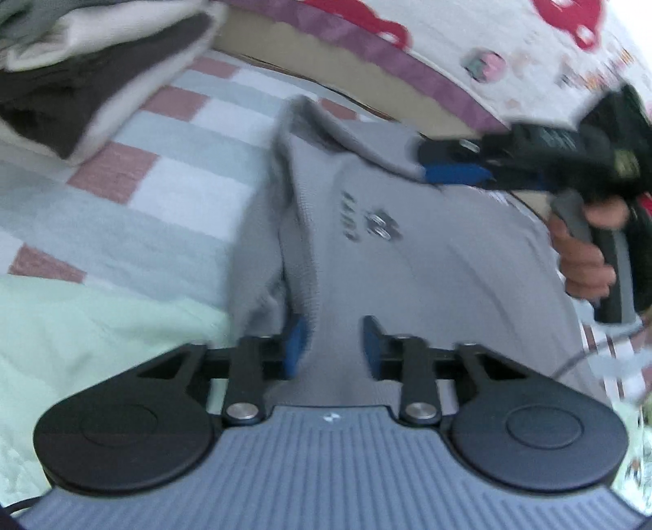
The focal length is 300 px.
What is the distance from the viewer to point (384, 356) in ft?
0.310

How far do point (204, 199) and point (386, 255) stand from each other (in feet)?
0.537

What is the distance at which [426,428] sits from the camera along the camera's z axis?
0.181 ft

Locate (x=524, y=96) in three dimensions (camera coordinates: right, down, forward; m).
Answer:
(0.370, -0.294, 0.432)

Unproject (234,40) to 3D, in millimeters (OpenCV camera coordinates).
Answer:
(-159, -358, 405)

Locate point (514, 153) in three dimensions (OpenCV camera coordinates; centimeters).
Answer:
(11.1, -5.9, 15.1)

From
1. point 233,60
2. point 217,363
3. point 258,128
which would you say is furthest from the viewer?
point 233,60

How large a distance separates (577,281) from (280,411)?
0.230 m

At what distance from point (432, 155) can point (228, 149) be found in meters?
0.197

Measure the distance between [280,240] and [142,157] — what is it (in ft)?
0.533

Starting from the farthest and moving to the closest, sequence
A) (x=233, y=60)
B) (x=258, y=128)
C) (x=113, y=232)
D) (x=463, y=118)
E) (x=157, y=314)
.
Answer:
(x=463, y=118), (x=233, y=60), (x=258, y=128), (x=113, y=232), (x=157, y=314)

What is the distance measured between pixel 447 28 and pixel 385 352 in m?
0.511

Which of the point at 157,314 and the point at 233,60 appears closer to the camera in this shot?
the point at 157,314

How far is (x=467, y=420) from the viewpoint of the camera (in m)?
0.053

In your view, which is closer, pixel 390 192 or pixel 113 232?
pixel 113 232

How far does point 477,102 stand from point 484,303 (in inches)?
14.96

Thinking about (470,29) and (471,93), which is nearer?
(470,29)

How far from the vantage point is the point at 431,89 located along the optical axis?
45.9 cm

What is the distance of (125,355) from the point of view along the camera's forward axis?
0.129m

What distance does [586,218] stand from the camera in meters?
0.155

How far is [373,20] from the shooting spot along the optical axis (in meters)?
0.374

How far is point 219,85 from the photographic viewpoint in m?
0.347

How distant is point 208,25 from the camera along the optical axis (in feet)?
1.079
